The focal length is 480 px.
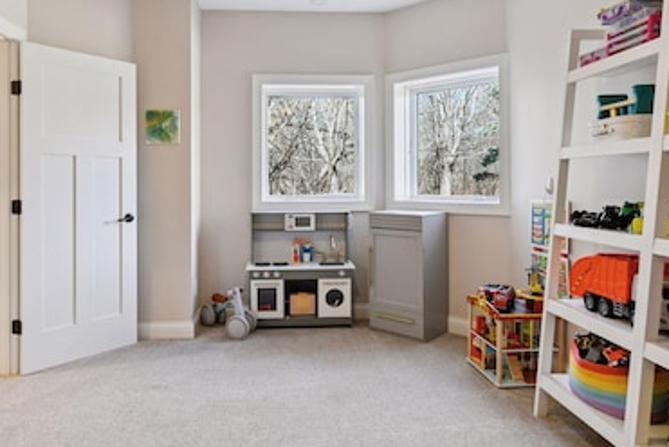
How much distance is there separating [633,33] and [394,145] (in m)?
2.26

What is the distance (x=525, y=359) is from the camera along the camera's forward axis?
3.02 m

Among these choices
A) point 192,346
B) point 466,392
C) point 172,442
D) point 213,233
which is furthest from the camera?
point 213,233

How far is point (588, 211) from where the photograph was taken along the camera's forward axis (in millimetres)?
2688

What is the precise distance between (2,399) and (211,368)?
1.16 metres

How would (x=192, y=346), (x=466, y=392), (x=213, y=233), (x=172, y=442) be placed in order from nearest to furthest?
(x=172, y=442), (x=466, y=392), (x=192, y=346), (x=213, y=233)

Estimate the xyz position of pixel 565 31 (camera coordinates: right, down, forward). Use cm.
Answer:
(135, -114, 290)

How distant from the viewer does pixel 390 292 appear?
3.91 metres

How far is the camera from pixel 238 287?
164 inches

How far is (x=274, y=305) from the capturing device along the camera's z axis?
3.96 m

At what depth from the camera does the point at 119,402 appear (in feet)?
8.57

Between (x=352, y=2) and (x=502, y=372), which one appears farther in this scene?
(x=352, y=2)

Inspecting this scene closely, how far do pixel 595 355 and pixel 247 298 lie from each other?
258cm

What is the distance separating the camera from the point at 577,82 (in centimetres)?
250

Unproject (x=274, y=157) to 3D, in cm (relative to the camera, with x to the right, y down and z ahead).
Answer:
(-55, -60, 430)

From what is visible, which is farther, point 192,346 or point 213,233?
point 213,233

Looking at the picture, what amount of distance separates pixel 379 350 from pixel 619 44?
2357mm

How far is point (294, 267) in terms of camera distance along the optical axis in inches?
157

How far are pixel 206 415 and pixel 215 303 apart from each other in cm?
160

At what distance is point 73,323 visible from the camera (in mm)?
3183

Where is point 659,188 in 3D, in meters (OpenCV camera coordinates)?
(1.16, -0.14, 1.84)

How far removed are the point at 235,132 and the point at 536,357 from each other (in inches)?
110

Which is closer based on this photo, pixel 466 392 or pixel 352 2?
pixel 466 392
